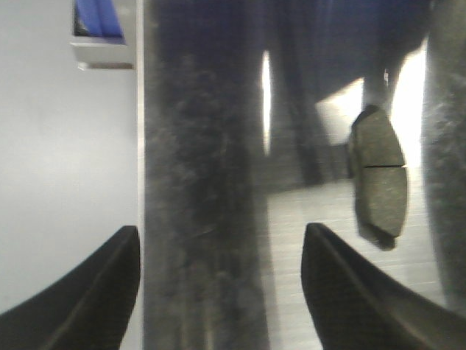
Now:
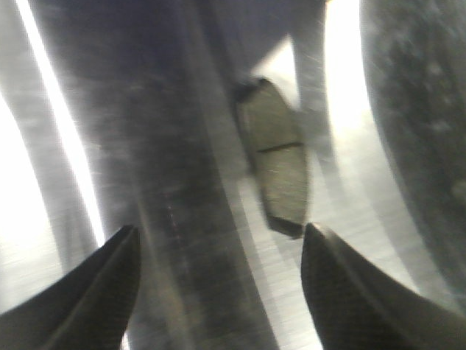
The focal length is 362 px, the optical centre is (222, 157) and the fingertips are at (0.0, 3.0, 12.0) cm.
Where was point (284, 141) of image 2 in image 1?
[390, 162]
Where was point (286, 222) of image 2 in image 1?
[381, 232]
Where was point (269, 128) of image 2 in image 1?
[377, 149]
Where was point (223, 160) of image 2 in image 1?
[328, 167]
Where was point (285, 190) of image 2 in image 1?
[384, 204]
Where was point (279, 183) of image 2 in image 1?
[380, 197]
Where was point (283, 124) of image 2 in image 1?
[390, 148]
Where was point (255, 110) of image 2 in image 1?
[367, 132]
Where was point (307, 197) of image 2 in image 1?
[405, 215]
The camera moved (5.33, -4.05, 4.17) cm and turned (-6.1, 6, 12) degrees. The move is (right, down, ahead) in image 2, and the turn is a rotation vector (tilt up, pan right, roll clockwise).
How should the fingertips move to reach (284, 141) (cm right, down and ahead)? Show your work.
Match in image 1: (390, 162)
Lens distortion: small
Corrected for the turn = (390, 162) rotated by (6.1, -6, -12) degrees = (341, 94)
Parallax in x = 341 - 284 = 57 px
Pixels from centre = 341 - 222 = 119 px
Depth = (focal length × move right - pixels from centre × move ahead) / parallax = (362 × 5.33 - 119 × 4.17) / 57 = (1929.46 - 496.23) / 57 = 1433.23 / 57 = 25.1 cm
Right of the camera = (x - centre x) × depth / focal length = (284 - 222) × 25.1 / 362 = 4.3 cm
Down from the camera = (y - centre y) × depth / focal length = (141 - 157) × 25.1 / 362 = -1.1 cm
Offset = (right, down, depth) - fingertips = (4.3, -1.1, 25.1) - (0.0, 3.0, 12.0) = (4.3, -4.1, 13.1) cm
Between the fingers? no
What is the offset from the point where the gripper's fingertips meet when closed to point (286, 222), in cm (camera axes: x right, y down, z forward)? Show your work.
Match in image 1: (381, 232)
Lens distortion: small
Corrected for the turn = (381, 232) rotated by (6.1, -6, -12) degrees = (344, 162)
Parallax in y = 162 - 222 = -60 px
Pixels from centre = 162 - 157 = 5 px
Depth = (focal length × move down - pixels from centre × move ahead) / parallax = (362 × (-4.05) - 5 × 4.17) / (-60) = (-1466.1 - 20.85) / (-60) = -1486.95 / (-60) = 24.8 cm
Right of the camera = (x - centre x) × depth / focal length = (286 - 222) × 24.8 / 362 = 4.4 cm
Down from the camera = (y - centre y) × depth / focal length = (222 - 157) × 24.8 / 362 = 4.5 cm
Offset = (right, down, depth) - fingertips = (4.4, 4.5, 24.8) - (0.0, 3.0, 12.0) = (4.4, 1.5, 12.8) cm
Between the fingers? no
